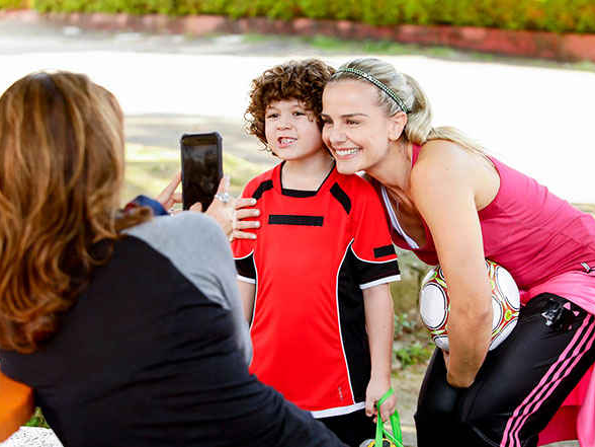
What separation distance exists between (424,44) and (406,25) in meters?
0.66

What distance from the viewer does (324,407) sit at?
2.61 metres

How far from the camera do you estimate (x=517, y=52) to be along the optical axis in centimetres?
1666

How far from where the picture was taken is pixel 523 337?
259 centimetres

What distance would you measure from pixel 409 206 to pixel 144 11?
1860 cm

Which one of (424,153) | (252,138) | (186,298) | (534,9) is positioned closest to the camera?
(186,298)

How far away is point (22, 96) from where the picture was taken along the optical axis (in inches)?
63.8

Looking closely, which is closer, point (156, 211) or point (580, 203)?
point (156, 211)

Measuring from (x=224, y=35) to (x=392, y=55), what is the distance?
4.84 metres

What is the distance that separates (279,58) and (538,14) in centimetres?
580

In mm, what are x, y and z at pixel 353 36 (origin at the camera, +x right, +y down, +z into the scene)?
(1335, -4425, 18056)

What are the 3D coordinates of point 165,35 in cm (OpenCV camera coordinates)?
(-333, -473, 1915)

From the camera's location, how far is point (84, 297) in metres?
1.60

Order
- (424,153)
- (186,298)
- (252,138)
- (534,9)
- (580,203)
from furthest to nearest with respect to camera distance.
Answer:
1. (534,9)
2. (252,138)
3. (580,203)
4. (424,153)
5. (186,298)

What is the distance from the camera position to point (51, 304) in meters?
1.57

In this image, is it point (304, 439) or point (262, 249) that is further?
point (262, 249)

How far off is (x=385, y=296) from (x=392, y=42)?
52.0 feet

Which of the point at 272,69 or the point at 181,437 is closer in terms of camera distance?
the point at 181,437

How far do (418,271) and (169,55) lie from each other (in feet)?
42.7

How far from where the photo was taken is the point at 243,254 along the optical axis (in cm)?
270

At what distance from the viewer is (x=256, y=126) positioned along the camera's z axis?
113 inches

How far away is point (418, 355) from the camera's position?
440cm

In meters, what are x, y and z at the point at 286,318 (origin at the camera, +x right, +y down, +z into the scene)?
(-0.04, 0.32, 2.59)
